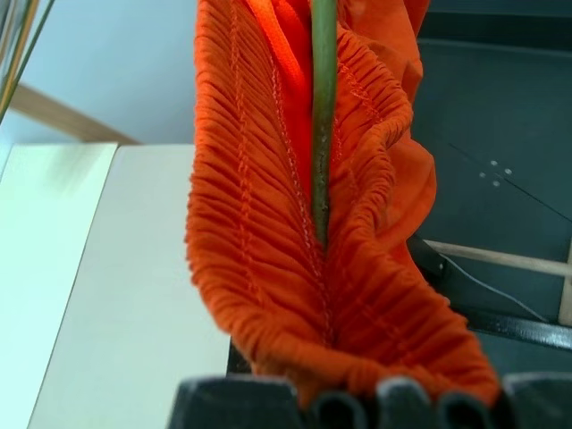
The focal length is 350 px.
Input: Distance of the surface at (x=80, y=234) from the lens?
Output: 22 inches
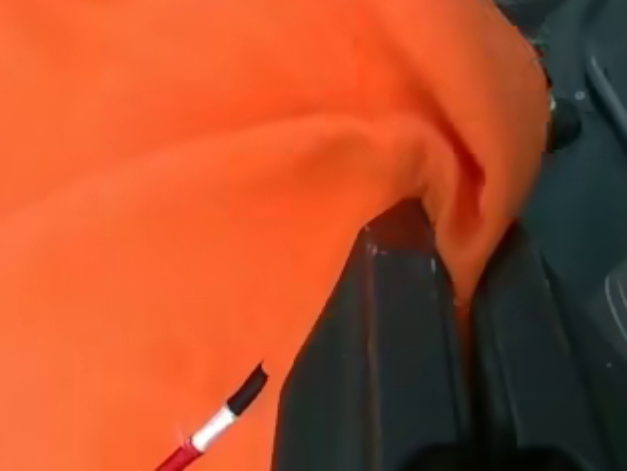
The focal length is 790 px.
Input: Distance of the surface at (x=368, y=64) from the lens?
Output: 4 inches
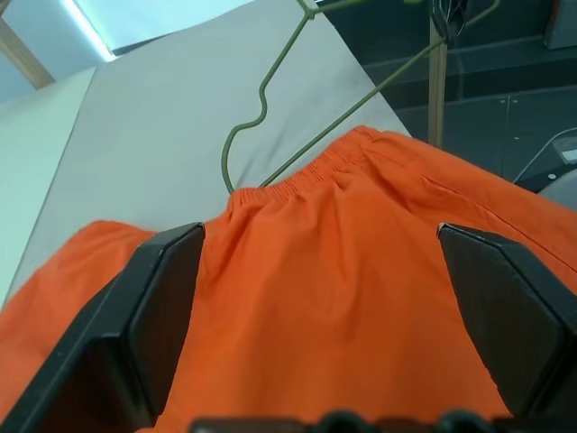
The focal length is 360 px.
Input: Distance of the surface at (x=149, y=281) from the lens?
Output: 3 inches
